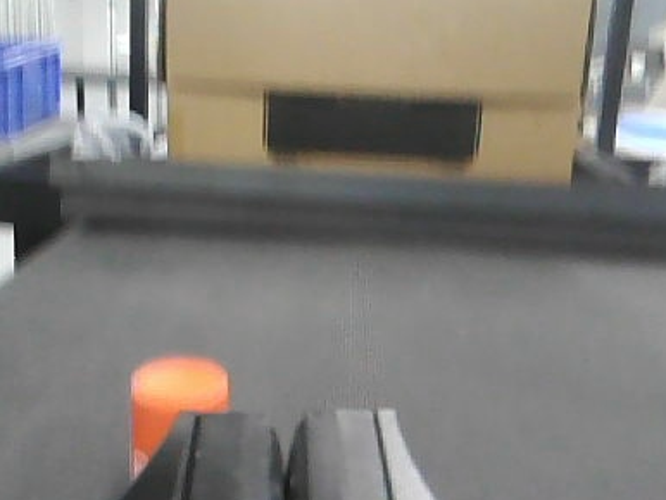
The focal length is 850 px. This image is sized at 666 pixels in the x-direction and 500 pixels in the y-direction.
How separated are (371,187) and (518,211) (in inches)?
6.26

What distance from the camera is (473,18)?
0.912 metres

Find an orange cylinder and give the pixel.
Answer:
[178, 406]

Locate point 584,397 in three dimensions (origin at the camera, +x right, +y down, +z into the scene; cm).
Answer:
(16.7, 9.9, 59.2)

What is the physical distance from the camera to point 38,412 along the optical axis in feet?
1.694

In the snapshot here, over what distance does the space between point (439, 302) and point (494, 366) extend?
0.137m

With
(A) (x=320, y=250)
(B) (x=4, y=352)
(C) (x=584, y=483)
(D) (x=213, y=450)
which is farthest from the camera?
(A) (x=320, y=250)

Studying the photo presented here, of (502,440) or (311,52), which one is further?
(311,52)

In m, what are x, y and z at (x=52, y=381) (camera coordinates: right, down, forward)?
(-0.187, 0.089, 0.563)

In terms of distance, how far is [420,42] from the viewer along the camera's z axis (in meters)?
0.915

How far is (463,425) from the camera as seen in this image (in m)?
0.541

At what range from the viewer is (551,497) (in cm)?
46.7

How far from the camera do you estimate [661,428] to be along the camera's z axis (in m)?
0.556

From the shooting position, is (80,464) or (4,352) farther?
(4,352)

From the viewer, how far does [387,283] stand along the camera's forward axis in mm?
810

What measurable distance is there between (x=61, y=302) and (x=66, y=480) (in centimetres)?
29.5

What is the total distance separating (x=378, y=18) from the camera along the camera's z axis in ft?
2.975

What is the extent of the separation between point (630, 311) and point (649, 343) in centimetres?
8.1
